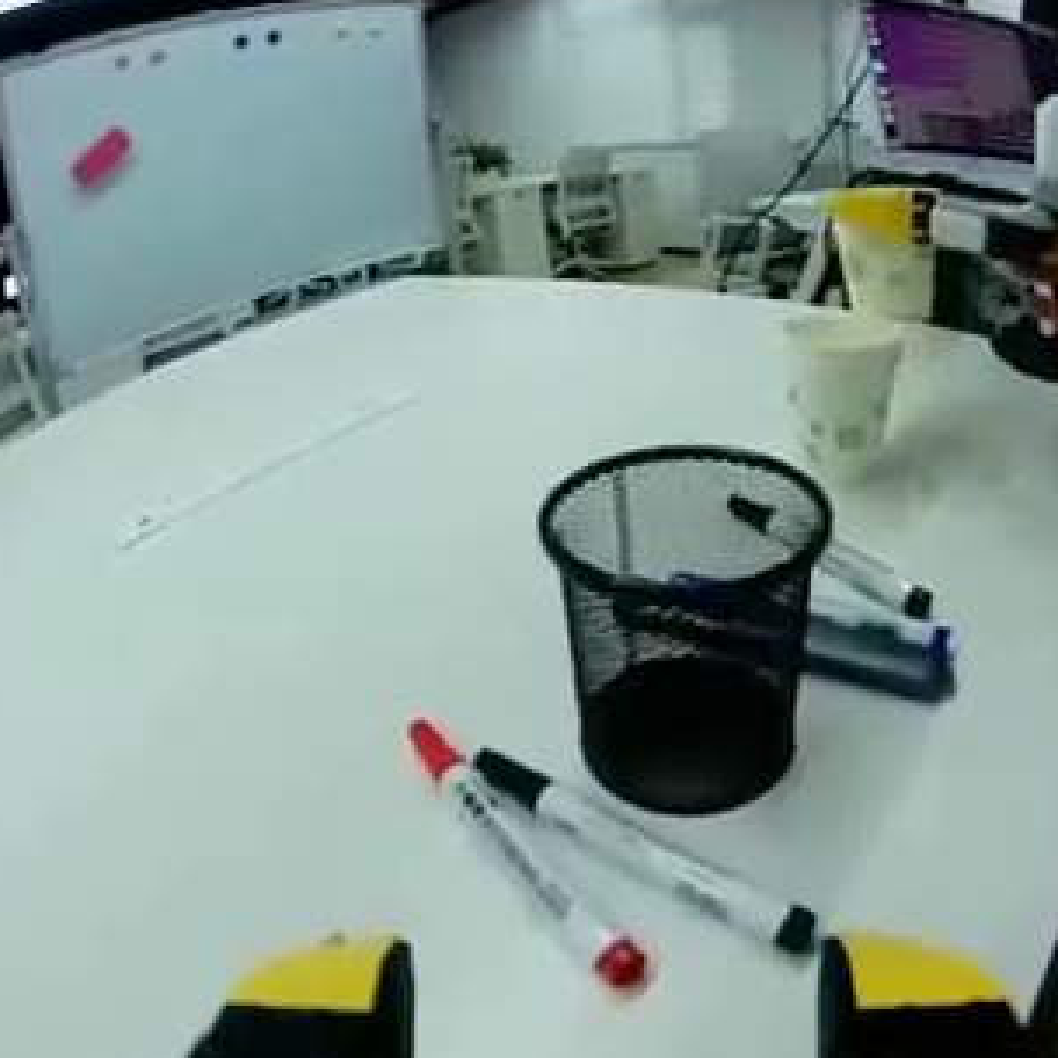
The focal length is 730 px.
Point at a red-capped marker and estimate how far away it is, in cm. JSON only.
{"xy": [607, 951], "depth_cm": 19.4}
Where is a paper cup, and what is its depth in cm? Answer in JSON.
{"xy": [840, 353], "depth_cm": 37.4}
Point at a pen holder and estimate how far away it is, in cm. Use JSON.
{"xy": [683, 596], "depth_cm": 19.1}
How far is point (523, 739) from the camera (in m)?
0.283
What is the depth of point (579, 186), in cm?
437.2
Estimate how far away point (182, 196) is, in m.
1.024
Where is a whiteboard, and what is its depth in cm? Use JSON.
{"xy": [266, 168], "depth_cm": 112.1}
